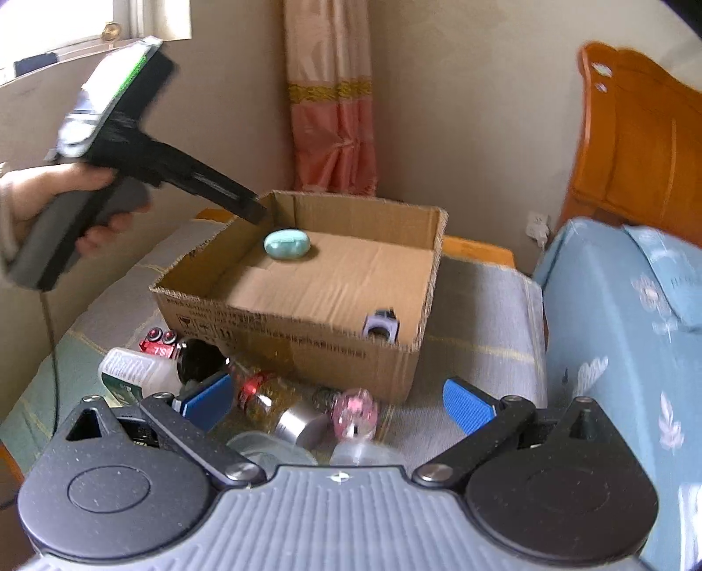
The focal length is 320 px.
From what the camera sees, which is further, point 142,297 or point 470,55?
point 470,55

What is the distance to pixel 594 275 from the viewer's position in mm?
604

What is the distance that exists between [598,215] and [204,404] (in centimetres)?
113.1

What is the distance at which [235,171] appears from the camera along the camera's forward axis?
0.73m

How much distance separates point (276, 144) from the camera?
0.87 metres

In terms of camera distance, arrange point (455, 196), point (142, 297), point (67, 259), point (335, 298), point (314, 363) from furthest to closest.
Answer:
point (455, 196) > point (142, 297) > point (335, 298) > point (314, 363) > point (67, 259)

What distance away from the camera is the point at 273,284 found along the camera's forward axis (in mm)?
371

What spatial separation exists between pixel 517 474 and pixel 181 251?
1.663 ft

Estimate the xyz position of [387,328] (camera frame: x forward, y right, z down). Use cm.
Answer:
(25.0, 3.7, 2.1)

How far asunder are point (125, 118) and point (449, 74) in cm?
107.7

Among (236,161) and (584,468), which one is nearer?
(584,468)

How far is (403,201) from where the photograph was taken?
3.980 feet

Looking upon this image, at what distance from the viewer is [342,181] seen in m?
0.91

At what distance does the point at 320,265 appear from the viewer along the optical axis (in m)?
0.40

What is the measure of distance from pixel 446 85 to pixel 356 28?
39.0 centimetres

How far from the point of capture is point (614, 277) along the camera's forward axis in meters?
0.57

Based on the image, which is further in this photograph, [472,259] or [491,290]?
[472,259]

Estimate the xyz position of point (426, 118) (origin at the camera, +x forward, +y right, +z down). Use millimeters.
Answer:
(980, 301, -633)

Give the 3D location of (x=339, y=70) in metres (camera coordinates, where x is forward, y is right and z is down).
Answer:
(0.694, -0.001, -0.596)

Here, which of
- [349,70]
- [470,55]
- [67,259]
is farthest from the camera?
[470,55]

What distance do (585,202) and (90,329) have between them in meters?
1.22

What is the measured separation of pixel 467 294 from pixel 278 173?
0.74m

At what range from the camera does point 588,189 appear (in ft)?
2.42
